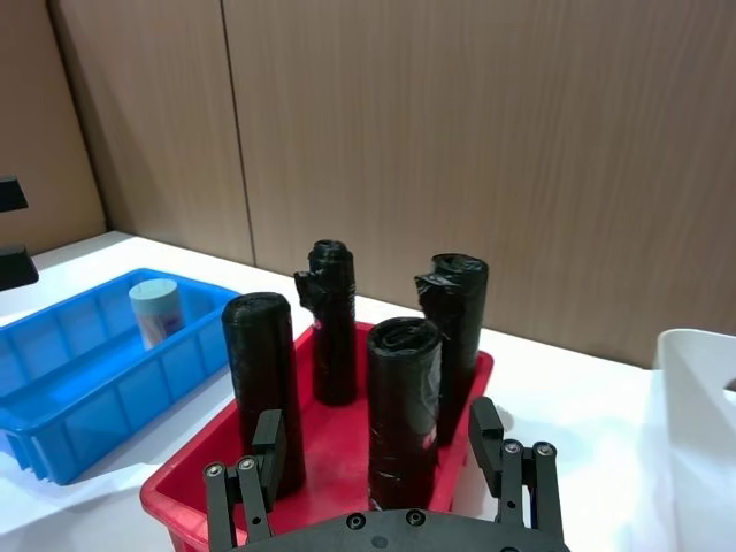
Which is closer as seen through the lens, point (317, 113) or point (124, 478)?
point (124, 478)

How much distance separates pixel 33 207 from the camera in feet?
2.585

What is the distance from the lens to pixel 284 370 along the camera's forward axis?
1.017 feet

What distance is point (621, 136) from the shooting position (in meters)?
0.423

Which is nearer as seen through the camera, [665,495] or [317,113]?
[665,495]

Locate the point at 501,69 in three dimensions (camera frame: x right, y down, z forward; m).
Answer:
(0.137, -0.209, 0.454)

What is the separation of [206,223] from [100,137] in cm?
27.3

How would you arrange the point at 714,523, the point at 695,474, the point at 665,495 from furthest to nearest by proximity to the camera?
the point at 695,474 > the point at 714,523 > the point at 665,495

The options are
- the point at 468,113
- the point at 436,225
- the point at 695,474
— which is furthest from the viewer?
the point at 436,225

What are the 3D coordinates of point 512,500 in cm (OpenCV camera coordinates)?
(3.9, 6.1, 12.1)

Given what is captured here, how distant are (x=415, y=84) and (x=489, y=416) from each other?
442mm

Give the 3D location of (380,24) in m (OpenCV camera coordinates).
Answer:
(0.015, -0.279, 0.499)

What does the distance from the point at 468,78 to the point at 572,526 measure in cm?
42.0

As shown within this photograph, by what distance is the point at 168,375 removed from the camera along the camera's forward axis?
43.5 cm

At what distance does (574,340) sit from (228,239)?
0.546 meters

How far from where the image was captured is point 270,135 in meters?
0.633

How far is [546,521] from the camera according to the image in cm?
11.8

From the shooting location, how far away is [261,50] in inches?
23.13

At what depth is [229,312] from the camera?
288 mm

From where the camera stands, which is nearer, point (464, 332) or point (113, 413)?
point (464, 332)

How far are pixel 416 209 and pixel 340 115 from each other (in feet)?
0.498

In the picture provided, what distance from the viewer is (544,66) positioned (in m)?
0.434

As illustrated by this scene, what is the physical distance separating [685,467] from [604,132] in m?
0.304
